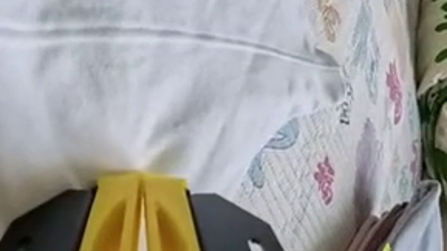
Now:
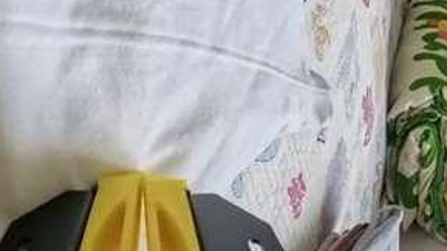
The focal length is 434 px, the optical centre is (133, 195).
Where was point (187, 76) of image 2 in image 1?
[174, 66]
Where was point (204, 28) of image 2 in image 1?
[186, 17]
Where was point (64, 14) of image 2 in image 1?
[32, 18]
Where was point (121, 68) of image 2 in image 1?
[100, 65]
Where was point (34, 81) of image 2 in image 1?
[8, 83]
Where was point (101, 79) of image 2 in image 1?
[80, 77]
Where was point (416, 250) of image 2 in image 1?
out of view
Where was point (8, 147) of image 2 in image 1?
out of view
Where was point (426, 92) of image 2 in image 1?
out of view
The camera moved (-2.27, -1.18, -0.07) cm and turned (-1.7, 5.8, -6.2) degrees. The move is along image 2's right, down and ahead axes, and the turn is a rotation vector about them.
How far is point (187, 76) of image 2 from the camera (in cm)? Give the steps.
Match in image 1: (174, 66)
Lens distortion: small
Without the rotation = (174, 66) rotated by (1.7, -5.8, 6.2) degrees = (145, 56)
Parallax in x = 145 - 187 = -42 px
Pixels from centre = 145 - 133 = 12 px
Depth = (focal length · move right - pixels from centre · move ahead) / parallax = (434 · (-2.27) - 12 · (-0.07)) / (-42) = (-985.18 - (-0.84)) / (-42) = -984.34 / (-42) = 23.4 cm
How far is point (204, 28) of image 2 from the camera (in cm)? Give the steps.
Match in image 1: (186, 17)
Lens distortion: too large to triangulate
Depth by eye ≈ 24.0 cm
